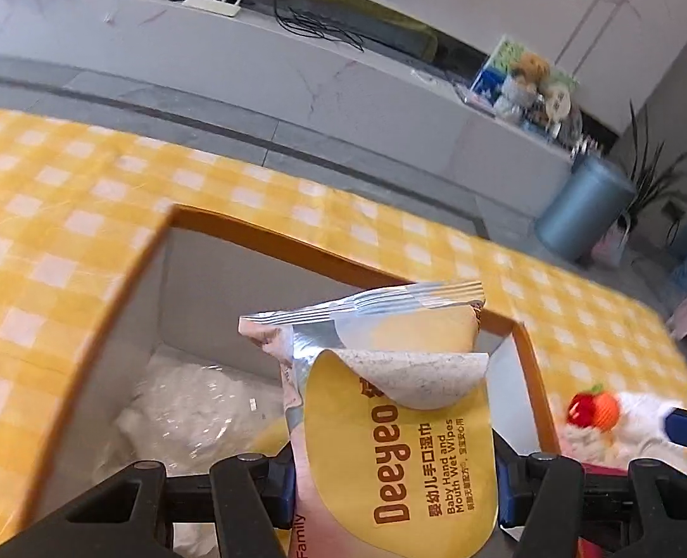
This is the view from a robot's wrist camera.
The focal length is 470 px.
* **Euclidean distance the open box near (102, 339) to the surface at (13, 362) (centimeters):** 14.4
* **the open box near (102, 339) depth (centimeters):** 16.7
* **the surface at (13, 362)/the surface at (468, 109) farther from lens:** surface at (468, 109)
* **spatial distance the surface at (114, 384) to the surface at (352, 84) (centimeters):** 152.1
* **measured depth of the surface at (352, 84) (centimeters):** 153.6
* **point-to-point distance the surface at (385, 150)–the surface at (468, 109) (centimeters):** 33.6
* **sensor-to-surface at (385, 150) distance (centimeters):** 168.9
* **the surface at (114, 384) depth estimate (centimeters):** 20.0
